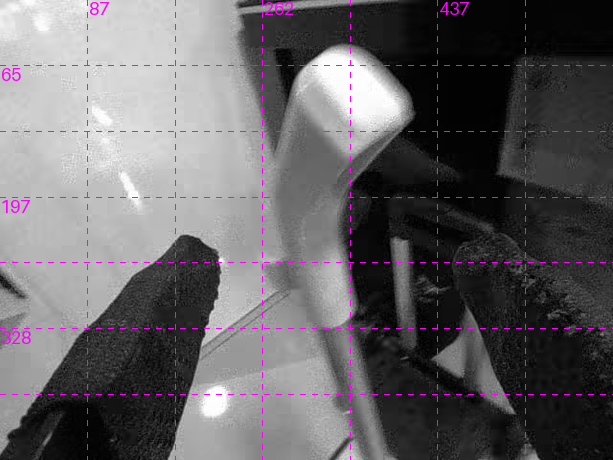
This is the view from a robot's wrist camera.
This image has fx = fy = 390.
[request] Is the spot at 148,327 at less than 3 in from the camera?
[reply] Yes.
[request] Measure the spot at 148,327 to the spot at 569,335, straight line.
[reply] ~2.8 in.
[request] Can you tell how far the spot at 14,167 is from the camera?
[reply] ~23.7 in.
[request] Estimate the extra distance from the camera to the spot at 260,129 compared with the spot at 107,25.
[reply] ~8.5 in.
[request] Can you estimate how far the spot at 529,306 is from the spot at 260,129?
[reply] ~31.5 in.
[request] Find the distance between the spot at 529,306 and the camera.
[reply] ~2.9 in.
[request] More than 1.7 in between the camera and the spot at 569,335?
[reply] Yes.
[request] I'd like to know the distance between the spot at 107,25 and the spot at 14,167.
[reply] ~10.6 in.
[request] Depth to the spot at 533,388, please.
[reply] ~2.8 in.
